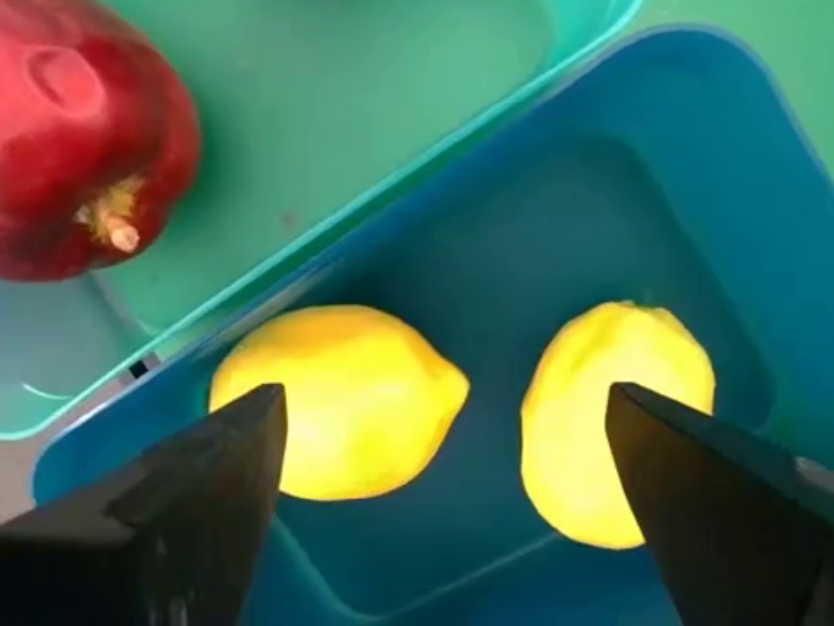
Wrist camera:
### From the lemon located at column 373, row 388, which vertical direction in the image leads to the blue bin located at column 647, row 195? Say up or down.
up

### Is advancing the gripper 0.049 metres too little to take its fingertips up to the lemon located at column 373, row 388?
no

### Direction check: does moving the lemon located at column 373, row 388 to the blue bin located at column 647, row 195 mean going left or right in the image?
right

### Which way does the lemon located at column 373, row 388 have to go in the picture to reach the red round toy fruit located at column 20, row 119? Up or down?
up

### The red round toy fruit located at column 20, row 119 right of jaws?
no

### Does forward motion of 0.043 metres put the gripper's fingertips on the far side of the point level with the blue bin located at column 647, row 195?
no

